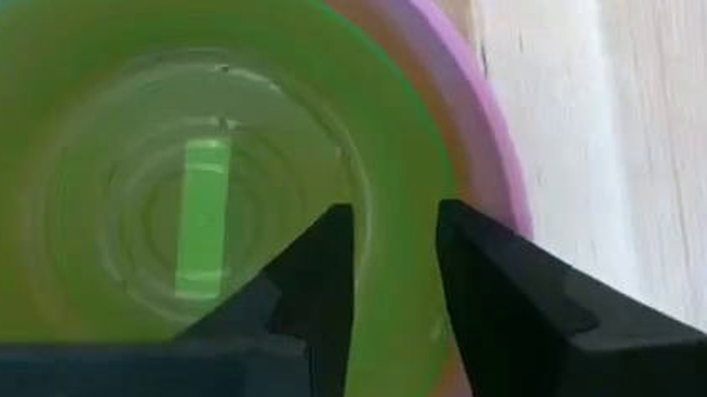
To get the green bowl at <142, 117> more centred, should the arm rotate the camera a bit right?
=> no
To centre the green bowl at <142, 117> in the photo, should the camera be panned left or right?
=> left
